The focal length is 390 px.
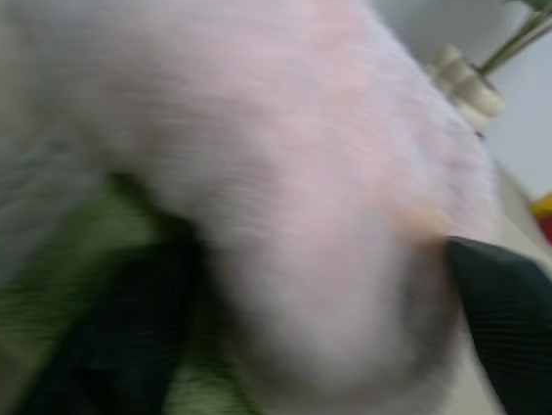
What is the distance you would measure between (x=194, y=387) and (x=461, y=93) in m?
0.450

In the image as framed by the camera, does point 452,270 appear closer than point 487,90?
Yes

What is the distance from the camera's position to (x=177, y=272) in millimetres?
75

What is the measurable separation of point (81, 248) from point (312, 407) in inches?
2.24

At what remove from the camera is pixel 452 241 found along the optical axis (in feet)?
0.314

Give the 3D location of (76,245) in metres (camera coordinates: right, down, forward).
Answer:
(-0.041, 0.008, 0.080)

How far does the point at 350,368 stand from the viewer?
0.074m

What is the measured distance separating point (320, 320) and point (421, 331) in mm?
33

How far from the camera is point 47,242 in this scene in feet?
0.264

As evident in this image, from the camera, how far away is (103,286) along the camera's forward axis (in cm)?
7.5

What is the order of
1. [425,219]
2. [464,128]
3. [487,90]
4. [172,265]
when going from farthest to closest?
[487,90]
[464,128]
[425,219]
[172,265]

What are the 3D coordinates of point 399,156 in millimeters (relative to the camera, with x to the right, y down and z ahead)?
(34, -14, 106)

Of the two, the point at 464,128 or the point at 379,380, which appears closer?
the point at 379,380

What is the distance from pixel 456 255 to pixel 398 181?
0.024 m

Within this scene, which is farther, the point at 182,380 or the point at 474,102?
the point at 474,102

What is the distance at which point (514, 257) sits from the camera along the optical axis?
0.077 meters

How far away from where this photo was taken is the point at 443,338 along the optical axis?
0.290 feet

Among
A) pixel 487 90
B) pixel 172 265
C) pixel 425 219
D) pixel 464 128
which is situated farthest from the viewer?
pixel 487 90

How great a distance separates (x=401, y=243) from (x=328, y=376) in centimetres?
3.7

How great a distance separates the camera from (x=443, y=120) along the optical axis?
0.140 meters

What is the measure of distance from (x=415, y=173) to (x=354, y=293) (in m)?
0.049

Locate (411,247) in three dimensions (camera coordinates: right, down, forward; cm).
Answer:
(3.4, 1.0, 9.5)

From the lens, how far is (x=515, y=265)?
7.3cm
